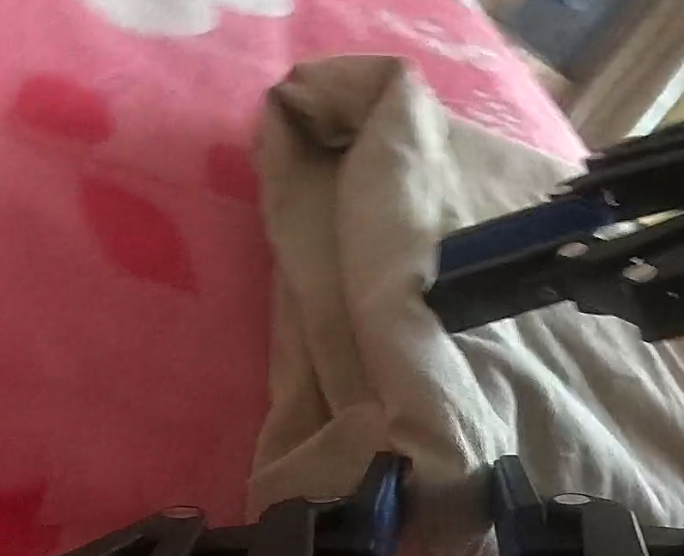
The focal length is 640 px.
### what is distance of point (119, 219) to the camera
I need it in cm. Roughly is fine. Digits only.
22

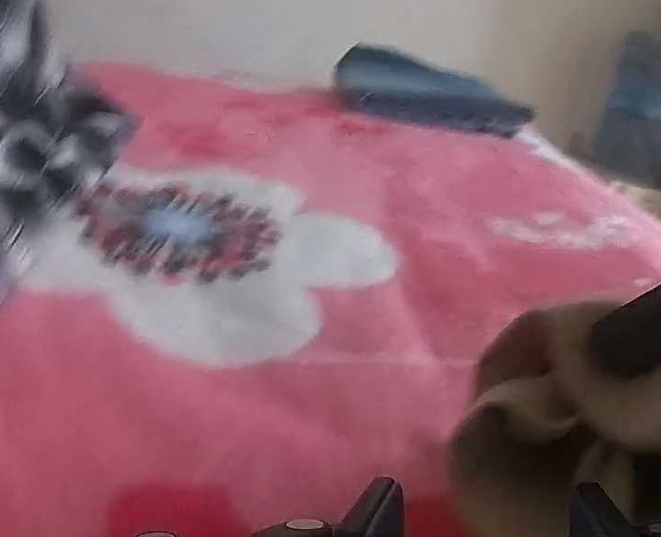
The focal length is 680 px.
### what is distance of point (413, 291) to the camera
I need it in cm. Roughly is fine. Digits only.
37

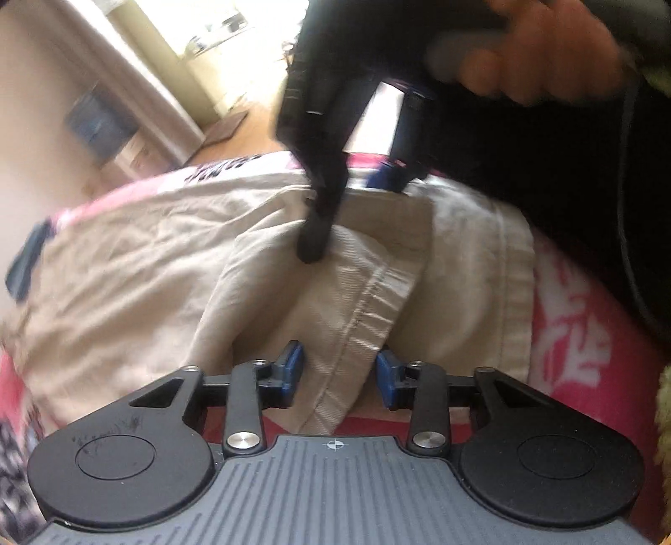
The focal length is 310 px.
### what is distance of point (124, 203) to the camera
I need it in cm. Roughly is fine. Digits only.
35

